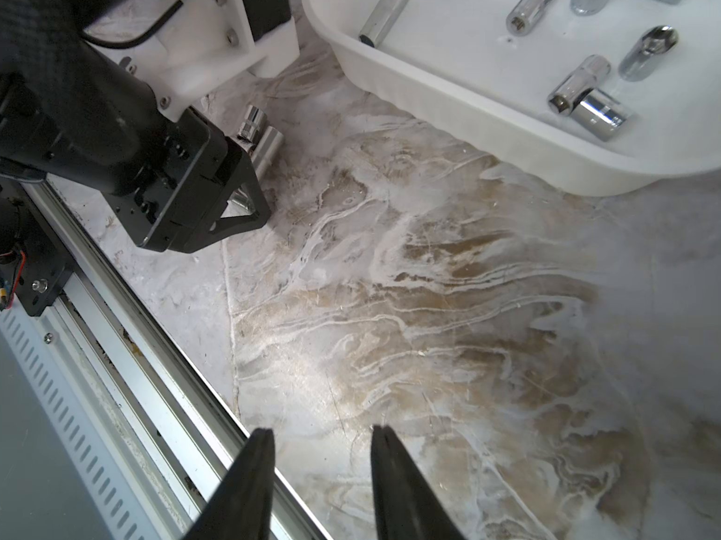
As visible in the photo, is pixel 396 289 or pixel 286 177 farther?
pixel 286 177

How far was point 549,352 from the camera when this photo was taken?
0.667 feet

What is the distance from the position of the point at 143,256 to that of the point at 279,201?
0.146 m

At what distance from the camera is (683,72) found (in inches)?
8.06

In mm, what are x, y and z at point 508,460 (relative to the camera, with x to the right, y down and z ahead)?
(86, 106, 201)

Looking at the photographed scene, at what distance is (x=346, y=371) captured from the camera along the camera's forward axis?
0.225m

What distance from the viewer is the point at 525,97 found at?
0.220 meters

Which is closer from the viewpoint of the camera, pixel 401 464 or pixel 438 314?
pixel 401 464

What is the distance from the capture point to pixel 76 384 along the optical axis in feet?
0.887

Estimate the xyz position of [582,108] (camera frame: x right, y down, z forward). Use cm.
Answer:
(12.9, -8.9, 20.1)

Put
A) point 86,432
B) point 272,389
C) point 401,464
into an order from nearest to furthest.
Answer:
point 401,464 → point 272,389 → point 86,432

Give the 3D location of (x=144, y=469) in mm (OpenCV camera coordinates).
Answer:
(-184, 158, 248)

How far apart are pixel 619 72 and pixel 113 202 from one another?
0.985 ft

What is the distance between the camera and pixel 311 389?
229 millimetres

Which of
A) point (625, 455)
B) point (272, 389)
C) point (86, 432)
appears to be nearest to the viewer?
point (625, 455)

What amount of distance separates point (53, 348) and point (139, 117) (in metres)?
0.297

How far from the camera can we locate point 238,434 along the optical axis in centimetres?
24.0

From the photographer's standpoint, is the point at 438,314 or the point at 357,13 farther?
the point at 357,13

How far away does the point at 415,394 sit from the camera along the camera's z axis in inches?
8.46

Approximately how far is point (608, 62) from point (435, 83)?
0.418 feet

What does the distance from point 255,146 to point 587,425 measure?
285 millimetres

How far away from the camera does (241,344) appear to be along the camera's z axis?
24.4 centimetres

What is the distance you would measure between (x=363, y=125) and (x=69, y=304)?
339 mm
